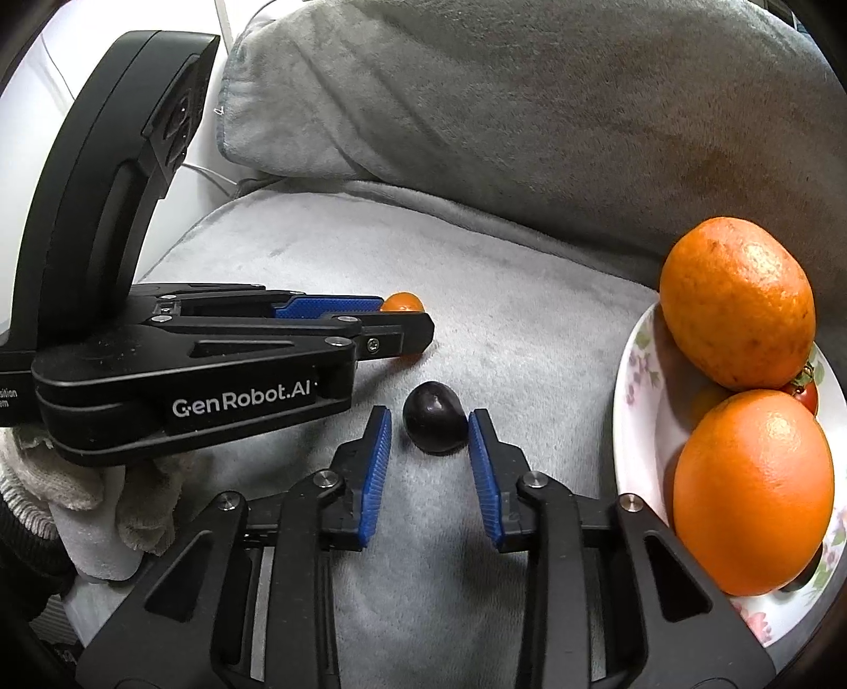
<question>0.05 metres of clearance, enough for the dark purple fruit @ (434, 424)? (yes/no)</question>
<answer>Yes.</answer>
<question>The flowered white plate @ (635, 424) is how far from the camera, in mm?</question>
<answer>94</answer>
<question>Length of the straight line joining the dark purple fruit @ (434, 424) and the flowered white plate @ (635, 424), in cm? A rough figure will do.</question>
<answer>7</answer>
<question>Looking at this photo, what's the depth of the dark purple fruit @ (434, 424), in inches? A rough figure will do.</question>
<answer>4</answer>
